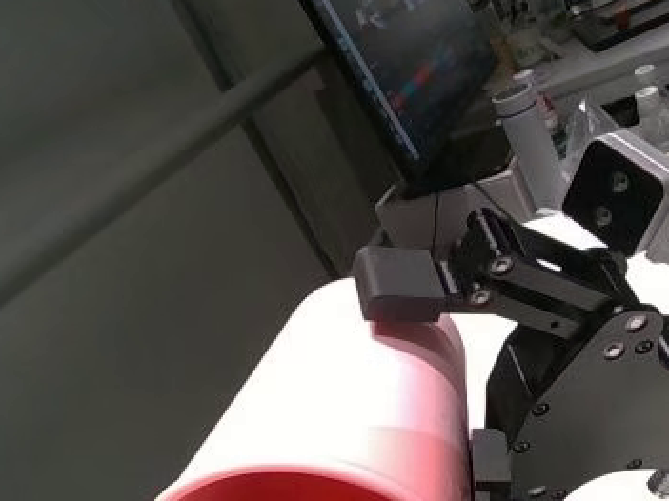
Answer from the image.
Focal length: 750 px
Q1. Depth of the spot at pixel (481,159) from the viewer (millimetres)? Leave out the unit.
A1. 1263

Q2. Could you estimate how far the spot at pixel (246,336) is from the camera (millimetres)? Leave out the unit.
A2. 1275

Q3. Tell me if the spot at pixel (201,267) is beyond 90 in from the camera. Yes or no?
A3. no

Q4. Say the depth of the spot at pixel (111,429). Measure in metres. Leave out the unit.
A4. 1.009

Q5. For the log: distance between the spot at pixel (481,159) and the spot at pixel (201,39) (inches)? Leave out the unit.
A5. 21.9

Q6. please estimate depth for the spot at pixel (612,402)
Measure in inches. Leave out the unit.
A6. 7.7

